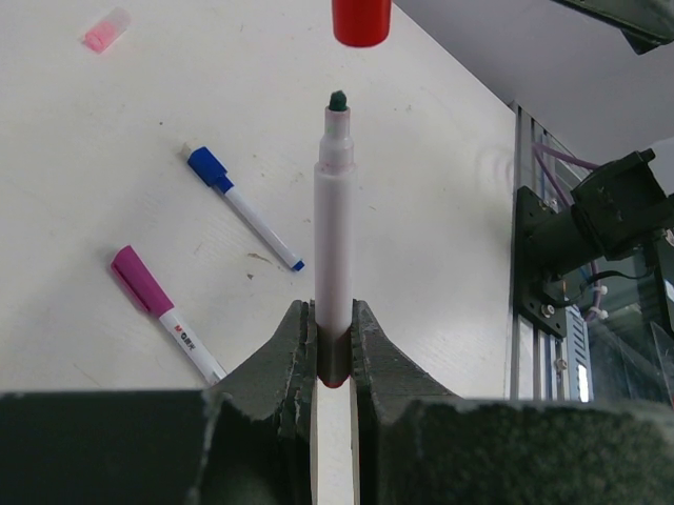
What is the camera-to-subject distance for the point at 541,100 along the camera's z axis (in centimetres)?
68.7

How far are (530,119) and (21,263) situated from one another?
69.3 cm

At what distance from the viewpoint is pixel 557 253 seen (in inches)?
18.87

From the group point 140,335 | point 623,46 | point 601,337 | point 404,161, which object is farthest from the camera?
point 623,46

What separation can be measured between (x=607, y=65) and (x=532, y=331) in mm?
431

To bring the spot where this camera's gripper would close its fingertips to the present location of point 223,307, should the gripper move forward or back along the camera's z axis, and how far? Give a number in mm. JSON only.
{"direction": "forward", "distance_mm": 121}

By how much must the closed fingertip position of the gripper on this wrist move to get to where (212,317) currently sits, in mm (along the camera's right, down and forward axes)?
(-72, 18, 115)

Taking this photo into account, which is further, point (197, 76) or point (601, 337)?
point (601, 337)

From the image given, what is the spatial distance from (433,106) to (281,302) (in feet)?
1.15

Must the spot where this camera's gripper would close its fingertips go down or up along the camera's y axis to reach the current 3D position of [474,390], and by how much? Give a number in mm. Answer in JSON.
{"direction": "down", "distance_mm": 89}

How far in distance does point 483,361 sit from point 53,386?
307mm

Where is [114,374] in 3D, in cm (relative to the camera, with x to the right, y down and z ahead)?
(-10.8, 5.9, 22.2)

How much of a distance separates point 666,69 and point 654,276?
29.0 cm

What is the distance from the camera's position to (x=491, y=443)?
0.103 feet

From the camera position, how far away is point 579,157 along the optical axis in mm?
733

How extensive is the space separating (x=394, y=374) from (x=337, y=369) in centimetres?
3.6

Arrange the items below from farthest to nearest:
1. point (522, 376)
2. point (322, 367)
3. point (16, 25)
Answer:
point (522, 376)
point (16, 25)
point (322, 367)

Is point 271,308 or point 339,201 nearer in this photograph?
point 339,201

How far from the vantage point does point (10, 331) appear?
0.677 ft

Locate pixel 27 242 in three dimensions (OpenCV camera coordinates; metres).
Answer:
(-0.154, -0.005, 0.227)

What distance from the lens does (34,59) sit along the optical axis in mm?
277

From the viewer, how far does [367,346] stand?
0.10 meters

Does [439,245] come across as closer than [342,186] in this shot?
No

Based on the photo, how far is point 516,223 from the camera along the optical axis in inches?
20.48

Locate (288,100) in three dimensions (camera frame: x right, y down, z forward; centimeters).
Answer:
(-4.2, -13.0, 39.2)

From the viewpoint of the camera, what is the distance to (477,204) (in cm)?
49.1

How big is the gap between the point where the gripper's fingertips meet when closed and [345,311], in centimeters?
3.8
